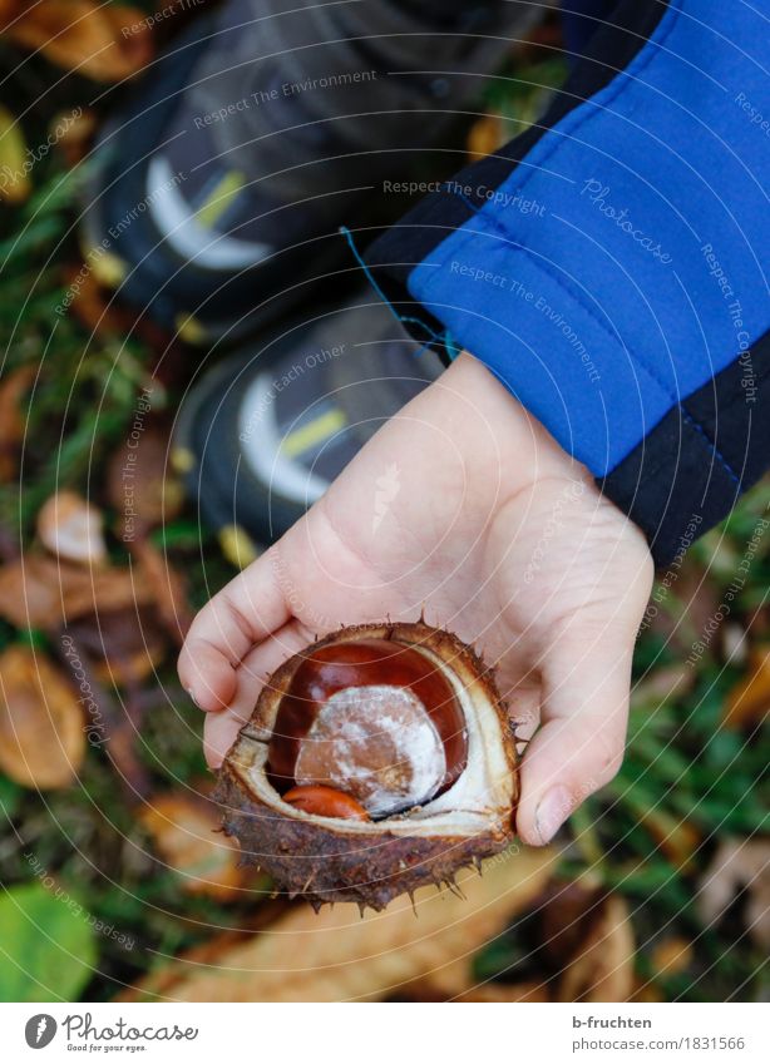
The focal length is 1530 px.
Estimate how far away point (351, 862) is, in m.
0.26
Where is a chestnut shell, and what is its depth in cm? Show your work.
Position in the image: (378, 842)
Opposite edges: (242, 852), (513, 737)
Apparent span = √((513 - 242)² + (852 - 737)²) = 294 px
True span ≈ 5.1 cm
Depth = focal length · true span / apparent span = 1530 · 5.1 / 294 = 26.5 cm
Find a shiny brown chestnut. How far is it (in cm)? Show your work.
Position in the image: (370, 727)
Opposite edges: (277, 717), (465, 735)
Apparent span = √((465 - 277)² + (735 - 717)²) = 189 px
True span ≈ 3.4 cm
Depth = focal length · true span / apparent span = 1530 · 3.4 / 189 = 27.5 cm
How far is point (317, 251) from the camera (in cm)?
40.2
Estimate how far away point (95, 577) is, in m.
0.37
